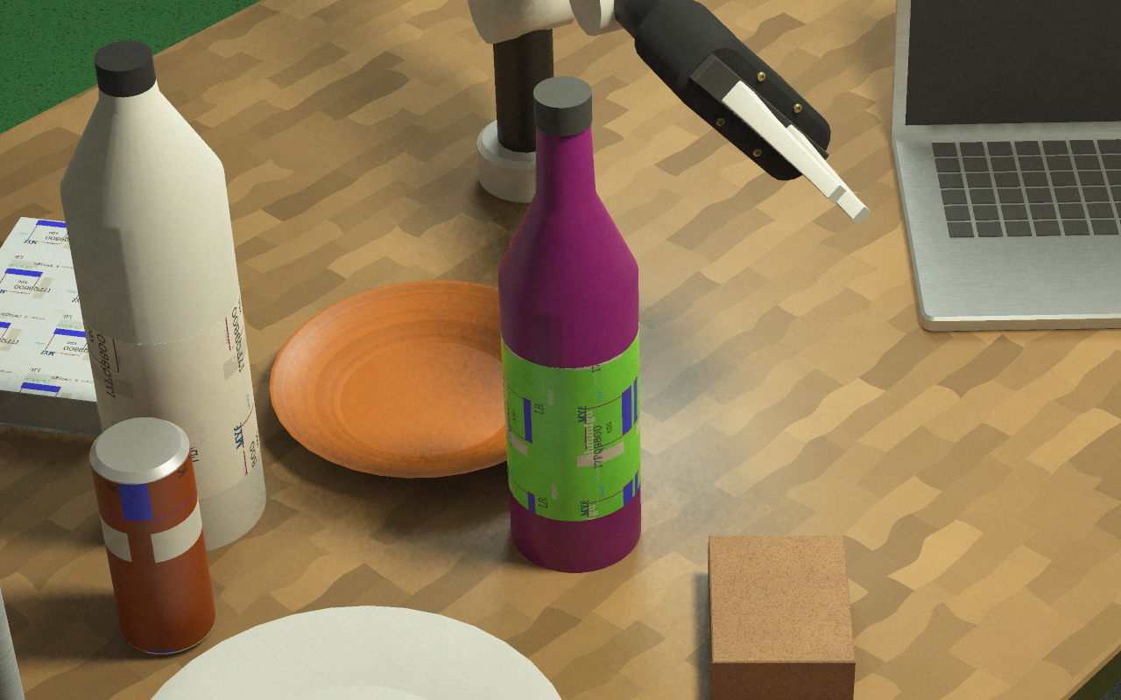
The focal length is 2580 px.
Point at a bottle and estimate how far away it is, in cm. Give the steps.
Position in the image: (570, 354)
Edge pixels: (500, 326), (638, 323)
Span in pixels = √((638 - 500)² + (326 - 323)²) = 138 px
True span ≈ 7.5 cm
Depth = focal length × true span / span in pixels = 2580 × 7.5 / 138 = 140.2 cm
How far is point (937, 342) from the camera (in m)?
1.635
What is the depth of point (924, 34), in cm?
175.9
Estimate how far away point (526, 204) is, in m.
1.766
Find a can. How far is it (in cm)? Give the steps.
Position in the image: (153, 535)
Edge pixels: (105, 544), (201, 527)
Span in pixels = √((201 - 105)² + (544 - 527)²) = 97 px
True span ≈ 5.2 cm
Depth = focal length × true span / span in pixels = 2580 × 5.2 / 97 = 138.3 cm
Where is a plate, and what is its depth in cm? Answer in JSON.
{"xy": [398, 381], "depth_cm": 161.2}
